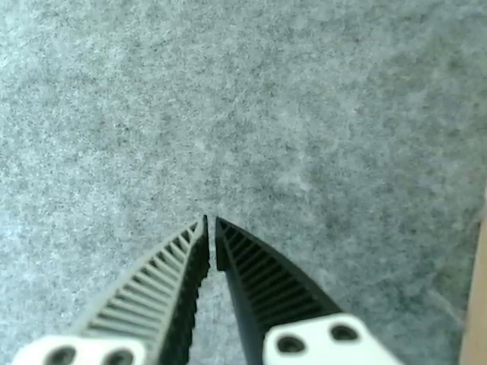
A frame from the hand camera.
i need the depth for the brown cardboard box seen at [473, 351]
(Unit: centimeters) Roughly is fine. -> 13 cm.
